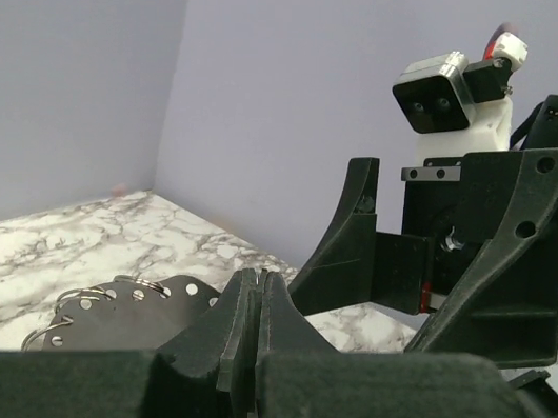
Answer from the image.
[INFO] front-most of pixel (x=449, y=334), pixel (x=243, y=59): Pixel (x=449, y=334).
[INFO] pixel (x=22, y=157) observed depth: 66.5 cm.
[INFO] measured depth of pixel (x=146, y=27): 77.9 cm.
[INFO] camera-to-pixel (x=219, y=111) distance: 86.4 cm.
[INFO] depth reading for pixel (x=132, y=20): 74.4 cm.
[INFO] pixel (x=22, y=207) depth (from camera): 70.0 cm.
